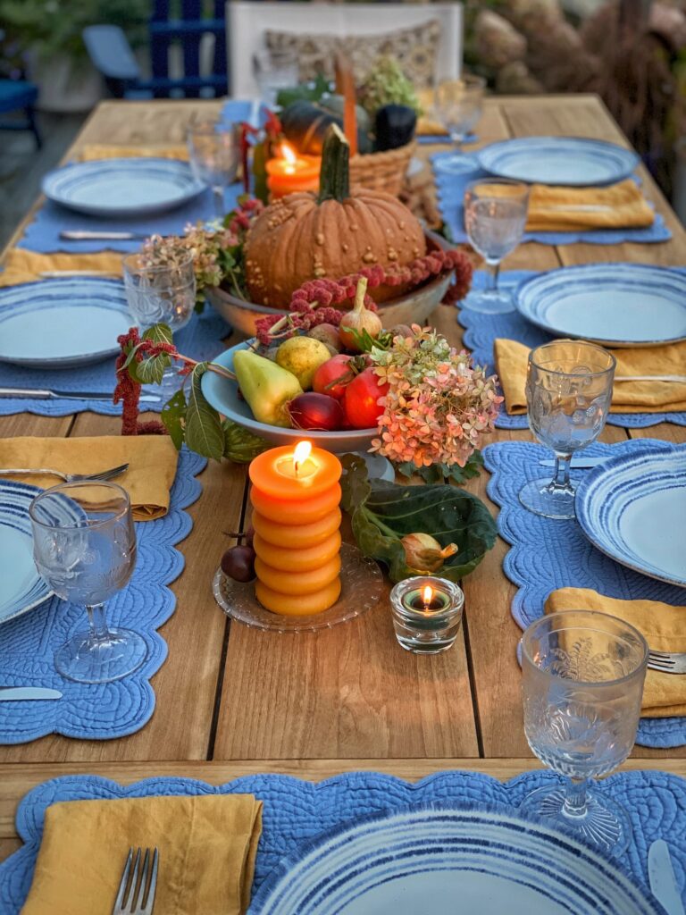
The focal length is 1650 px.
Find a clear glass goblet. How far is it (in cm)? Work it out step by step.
Pixel: (582, 717)
Endpoints: (581, 610), (586, 841)
Span in pixels = sqrt((586 - 581)^2 + (841 - 610)^2) = 231 px
Actual span ≈ 18.9 cm
Distance = focal length * actual span / span in pixels = 1650 * 18.9 / 231 = 135.0 cm
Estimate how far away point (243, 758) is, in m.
1.426
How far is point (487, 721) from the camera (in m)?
1.452
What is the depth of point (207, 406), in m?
1.702
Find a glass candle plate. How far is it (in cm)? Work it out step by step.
Pixel: (342, 611)
Endpoints: (223, 609), (382, 585)
Span in pixels = sqrt((382 - 223)^2 + (609 - 585)^2) = 161 px
Actual span ≈ 15.6 cm
Distance = focal length * actual span / span in pixels = 1650 * 15.6 / 161 = 159.9 cm
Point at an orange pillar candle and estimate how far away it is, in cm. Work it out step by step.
Pixel: (296, 529)
Endpoints: (296, 445), (298, 615)
Span in pixels = sqrt((298 - 296)^2 + (615 - 445)^2) = 170 px
Actual span ≈ 16.0 cm
Distance = focal length * actual span / span in pixels = 1650 * 16.0 / 170 = 155.3 cm
